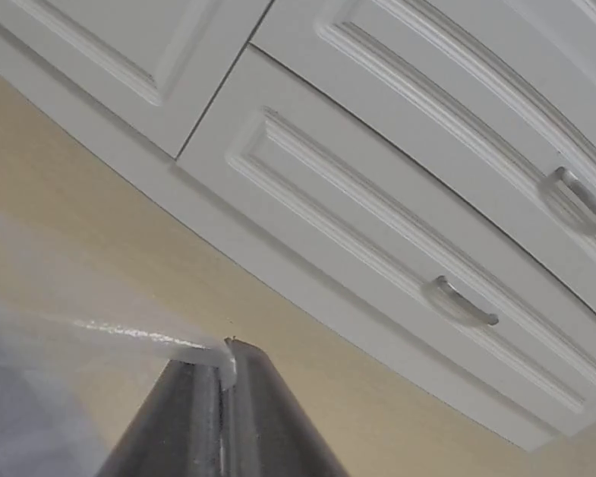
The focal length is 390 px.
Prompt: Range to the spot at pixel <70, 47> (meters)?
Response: 0.406 m

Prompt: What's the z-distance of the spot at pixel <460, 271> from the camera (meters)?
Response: 0.488 m

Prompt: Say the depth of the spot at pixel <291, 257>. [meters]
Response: 0.524 m

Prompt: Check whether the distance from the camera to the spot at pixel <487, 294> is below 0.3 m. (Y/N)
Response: N

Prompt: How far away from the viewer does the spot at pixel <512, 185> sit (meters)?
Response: 0.413 m

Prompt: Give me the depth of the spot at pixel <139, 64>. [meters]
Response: 0.409 m

